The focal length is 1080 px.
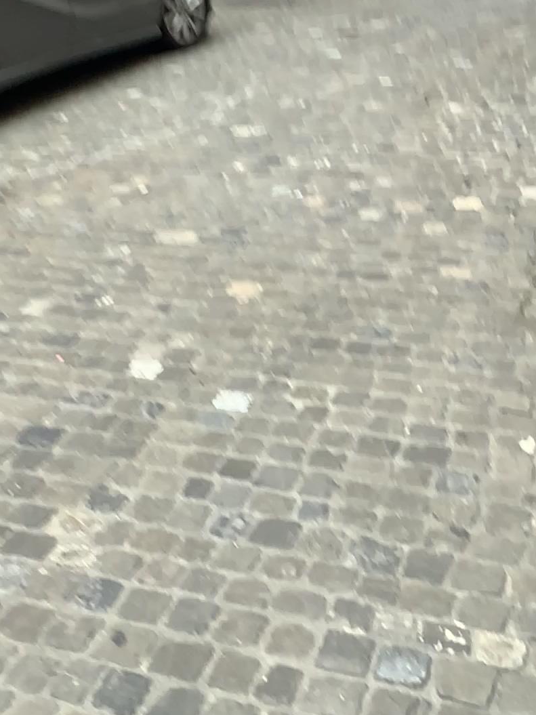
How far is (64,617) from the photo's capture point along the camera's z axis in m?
2.11

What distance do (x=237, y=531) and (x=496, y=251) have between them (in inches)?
70.3

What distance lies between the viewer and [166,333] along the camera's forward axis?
127 inches

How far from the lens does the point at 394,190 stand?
172 inches

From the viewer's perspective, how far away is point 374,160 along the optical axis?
4.79 metres

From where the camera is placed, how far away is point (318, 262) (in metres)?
3.70

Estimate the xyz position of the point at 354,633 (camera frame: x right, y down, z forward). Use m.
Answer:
(0.16, 0.51, 2.05)

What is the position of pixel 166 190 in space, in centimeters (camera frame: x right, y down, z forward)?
(-43, -71, 455)

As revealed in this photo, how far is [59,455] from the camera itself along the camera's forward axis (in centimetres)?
263

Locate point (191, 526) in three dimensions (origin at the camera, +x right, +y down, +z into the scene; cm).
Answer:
(-16, 36, 236)

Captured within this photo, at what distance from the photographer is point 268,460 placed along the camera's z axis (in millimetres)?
2589

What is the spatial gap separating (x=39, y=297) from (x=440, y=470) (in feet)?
5.20

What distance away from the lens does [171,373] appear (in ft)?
9.82

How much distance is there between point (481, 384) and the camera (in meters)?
2.89
